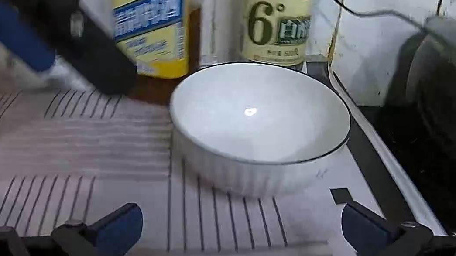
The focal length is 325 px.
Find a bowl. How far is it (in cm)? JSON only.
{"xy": [262, 128], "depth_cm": 25.1}
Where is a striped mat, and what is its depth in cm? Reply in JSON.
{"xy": [80, 154], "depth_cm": 23.7}
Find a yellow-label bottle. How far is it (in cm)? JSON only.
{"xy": [153, 6], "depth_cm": 24.4}
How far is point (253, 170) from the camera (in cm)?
16.5
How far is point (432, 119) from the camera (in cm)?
26.4
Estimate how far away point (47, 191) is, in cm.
20.3
